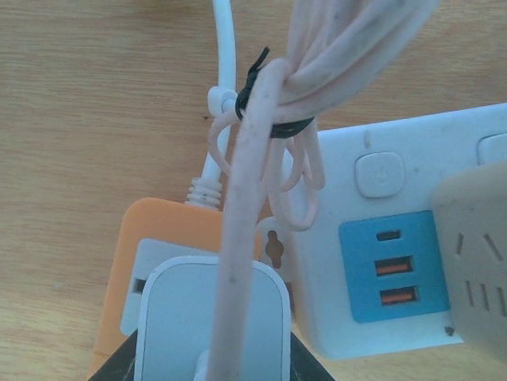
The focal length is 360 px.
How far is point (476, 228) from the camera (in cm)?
9.7
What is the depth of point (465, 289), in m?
0.11
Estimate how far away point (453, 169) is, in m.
0.12
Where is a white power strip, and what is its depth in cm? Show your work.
Location: (369, 281)
Edge pixels: (378, 123), (410, 349)
Span in pixels = √((410 − 378)² + (349 − 123)²) = 228 px
Real span ≈ 7.6 cm
Distance = focal length × real span / span in pixels = 360 × 7.6 / 228 = 12.0 cm
